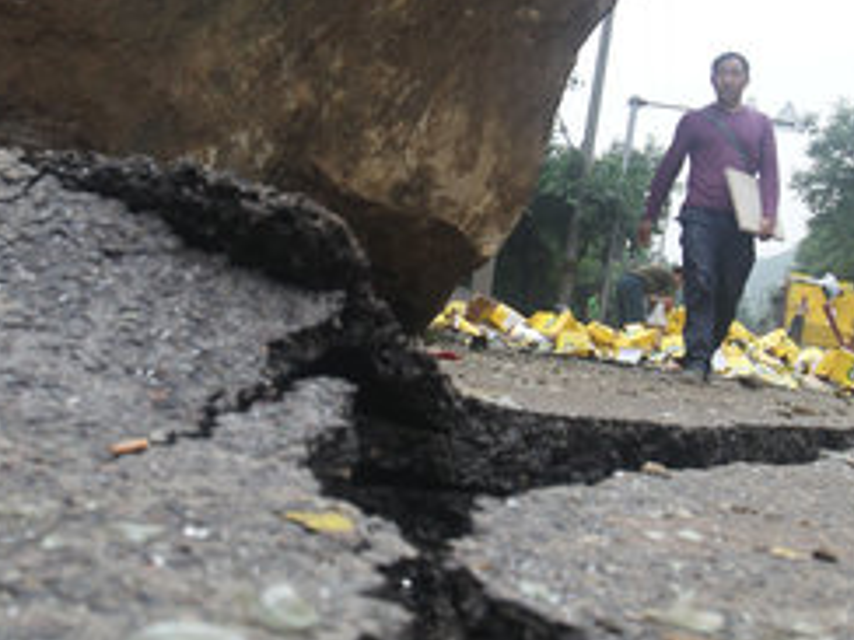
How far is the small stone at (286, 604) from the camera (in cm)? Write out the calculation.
Edge pixels: (255, 615), (318, 615)
Real span ≈ 5.1 cm
Span in the image = 318 - 255 = 63 px
Focal length ≈ 1060 px
Distance = focal length × real span / span in the image = 1060 × 5.1 / 63 = 85.8 cm
